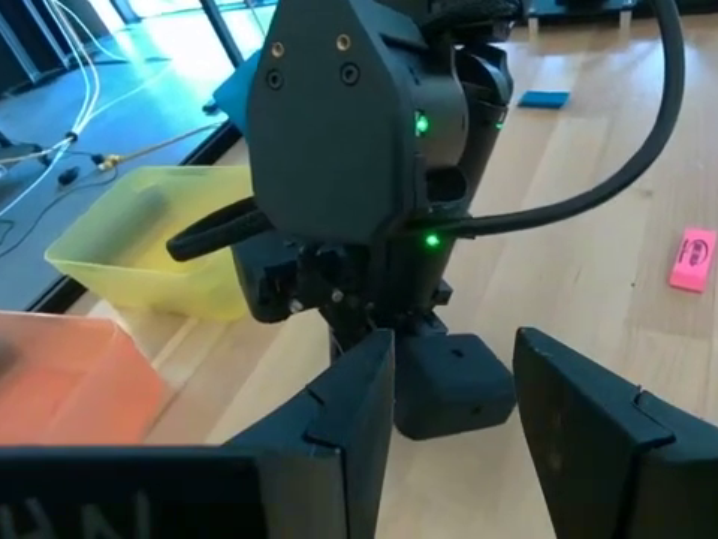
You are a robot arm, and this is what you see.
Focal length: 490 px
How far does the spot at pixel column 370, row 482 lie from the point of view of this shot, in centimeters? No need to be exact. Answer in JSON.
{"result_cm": 9}
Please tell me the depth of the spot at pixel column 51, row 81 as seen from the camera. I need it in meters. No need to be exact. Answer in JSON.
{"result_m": 4.50}
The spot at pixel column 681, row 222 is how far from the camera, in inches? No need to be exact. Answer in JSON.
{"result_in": 13}
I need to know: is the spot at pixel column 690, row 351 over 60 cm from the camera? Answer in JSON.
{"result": false}
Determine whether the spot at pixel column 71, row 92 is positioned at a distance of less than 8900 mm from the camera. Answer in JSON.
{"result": true}
